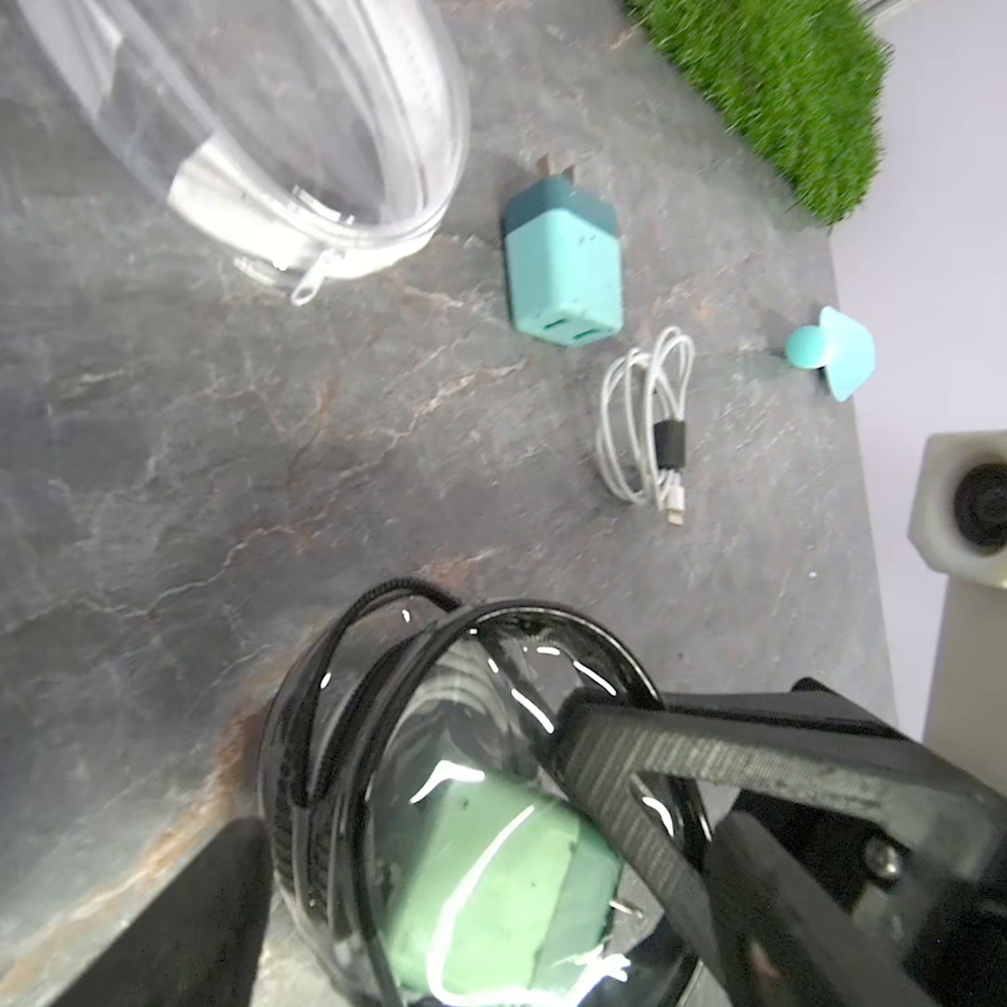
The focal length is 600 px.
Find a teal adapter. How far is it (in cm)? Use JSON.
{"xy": [561, 224], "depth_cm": 20.2}
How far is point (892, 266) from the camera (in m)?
0.559
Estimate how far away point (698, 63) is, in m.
0.338
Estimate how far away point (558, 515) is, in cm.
22.7
